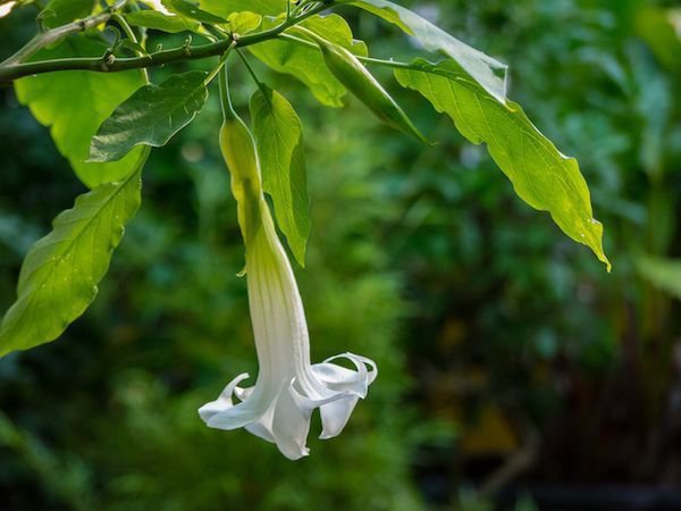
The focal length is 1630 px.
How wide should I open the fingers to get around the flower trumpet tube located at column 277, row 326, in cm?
around 12 cm
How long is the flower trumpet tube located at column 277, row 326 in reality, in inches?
around 10 in
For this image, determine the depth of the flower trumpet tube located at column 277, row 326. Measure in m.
around 1.14 m
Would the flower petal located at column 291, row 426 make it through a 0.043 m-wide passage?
yes
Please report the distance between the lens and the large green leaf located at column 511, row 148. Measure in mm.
around 1042 mm
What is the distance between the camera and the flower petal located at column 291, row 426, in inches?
around 42 in
